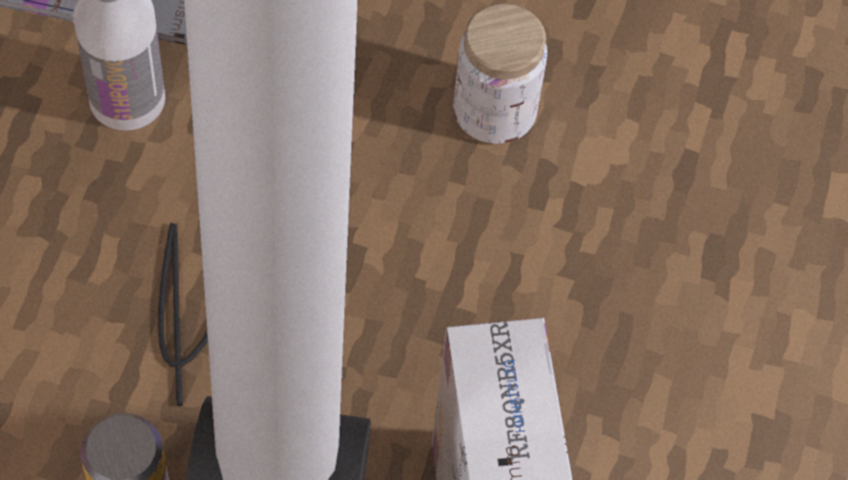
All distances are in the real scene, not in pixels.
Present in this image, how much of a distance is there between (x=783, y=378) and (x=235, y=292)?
0.61 metres

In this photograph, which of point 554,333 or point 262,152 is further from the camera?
point 554,333

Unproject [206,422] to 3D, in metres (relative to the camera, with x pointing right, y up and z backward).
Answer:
(-0.135, -0.113, -1.253)

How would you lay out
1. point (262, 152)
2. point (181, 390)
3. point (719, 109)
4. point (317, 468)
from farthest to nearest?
point (719, 109) > point (181, 390) > point (317, 468) > point (262, 152)

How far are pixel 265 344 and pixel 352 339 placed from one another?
0.45 m

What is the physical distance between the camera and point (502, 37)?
150.9 cm

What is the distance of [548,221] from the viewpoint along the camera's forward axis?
5.115 ft

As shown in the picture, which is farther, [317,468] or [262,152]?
[317,468]

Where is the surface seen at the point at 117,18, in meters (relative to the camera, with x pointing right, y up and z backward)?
(-0.223, 0.161, -1.466)

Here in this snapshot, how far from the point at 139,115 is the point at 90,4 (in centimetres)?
12.7

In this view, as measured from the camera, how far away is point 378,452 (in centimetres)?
146.2

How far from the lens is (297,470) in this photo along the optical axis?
119.0 centimetres

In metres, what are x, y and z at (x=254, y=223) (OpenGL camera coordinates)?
(-0.081, 0.008, -0.964)

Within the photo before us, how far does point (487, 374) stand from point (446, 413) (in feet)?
0.24

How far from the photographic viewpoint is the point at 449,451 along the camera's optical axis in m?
1.35

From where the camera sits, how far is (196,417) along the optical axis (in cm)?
146.9

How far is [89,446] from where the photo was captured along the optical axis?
51.62 inches

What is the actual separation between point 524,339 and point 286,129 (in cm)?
42.8

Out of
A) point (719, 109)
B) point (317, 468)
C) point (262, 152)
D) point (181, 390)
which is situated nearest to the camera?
point (262, 152)

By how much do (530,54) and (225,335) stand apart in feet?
1.65

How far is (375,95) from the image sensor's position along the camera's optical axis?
1.61 m

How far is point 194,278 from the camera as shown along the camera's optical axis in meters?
1.52

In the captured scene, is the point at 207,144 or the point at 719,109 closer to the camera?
the point at 207,144
